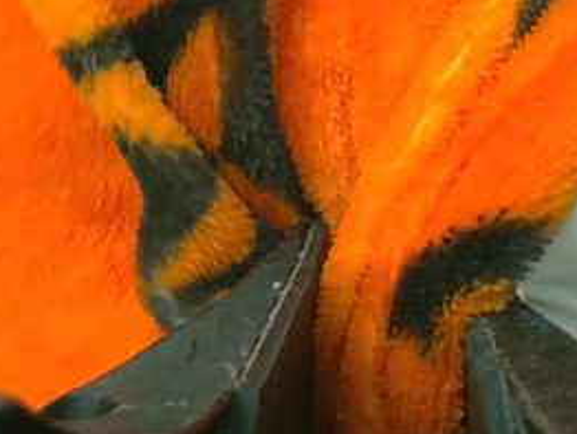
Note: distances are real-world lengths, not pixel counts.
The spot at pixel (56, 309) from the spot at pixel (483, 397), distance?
10.1 centimeters
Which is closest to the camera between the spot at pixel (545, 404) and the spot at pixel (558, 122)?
the spot at pixel (545, 404)
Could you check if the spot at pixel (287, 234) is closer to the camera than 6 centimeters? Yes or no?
no
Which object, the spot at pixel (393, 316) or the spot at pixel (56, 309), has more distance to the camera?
the spot at pixel (56, 309)
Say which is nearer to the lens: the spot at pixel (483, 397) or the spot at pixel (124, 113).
the spot at pixel (483, 397)
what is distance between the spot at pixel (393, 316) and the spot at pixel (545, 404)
3.5 centimeters
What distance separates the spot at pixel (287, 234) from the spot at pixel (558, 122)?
4.2 centimeters
